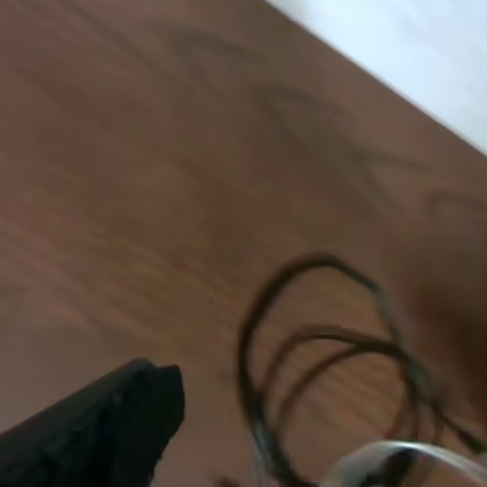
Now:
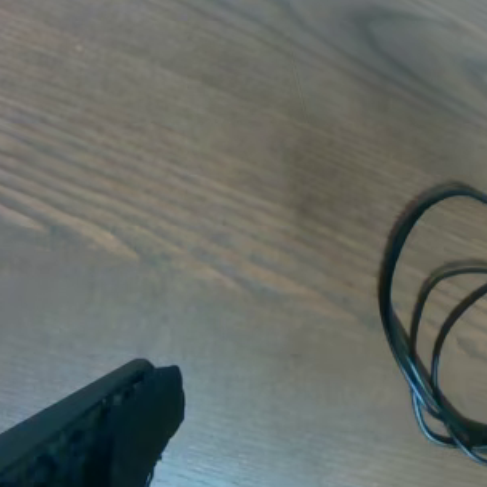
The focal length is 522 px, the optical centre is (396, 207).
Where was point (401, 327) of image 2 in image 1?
[253, 385]
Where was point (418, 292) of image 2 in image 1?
[276, 352]
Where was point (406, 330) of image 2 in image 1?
[257, 388]
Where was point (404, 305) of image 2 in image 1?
[260, 363]
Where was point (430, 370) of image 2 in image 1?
[275, 430]
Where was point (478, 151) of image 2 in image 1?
[351, 228]
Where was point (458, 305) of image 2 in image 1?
[312, 368]
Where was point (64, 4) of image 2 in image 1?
out of view
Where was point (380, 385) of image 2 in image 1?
[223, 441]
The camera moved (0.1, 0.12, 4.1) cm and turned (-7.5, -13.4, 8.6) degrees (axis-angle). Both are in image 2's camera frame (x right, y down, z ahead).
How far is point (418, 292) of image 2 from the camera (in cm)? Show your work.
Same point in image 1: (276, 352)
Lens distortion: small
Corrected for the turn = (276, 352) rotated by (7.5, 13.4, -8.6) degrees = (418, 285)
Parallax in y = 285 − 292 = -7 px, too small to triangulate
Estimated depth ≈ 41.2 cm
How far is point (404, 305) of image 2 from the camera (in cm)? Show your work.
Same point in image 1: (260, 363)
Lens distortion: small
Corrected for the turn = (260, 363) rotated by (7.5, 13.4, -8.6) degrees = (405, 296)
Parallax in y = 296 − 305 = -9 px, too small to triangulate
Estimated depth ≈ 40.6 cm
